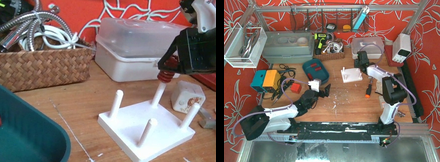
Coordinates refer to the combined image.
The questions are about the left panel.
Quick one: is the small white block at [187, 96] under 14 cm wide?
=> yes
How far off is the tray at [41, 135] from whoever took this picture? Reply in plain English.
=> Roughly 27.1 cm from the viewpoint.
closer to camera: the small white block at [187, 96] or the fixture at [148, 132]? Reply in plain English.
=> The fixture.
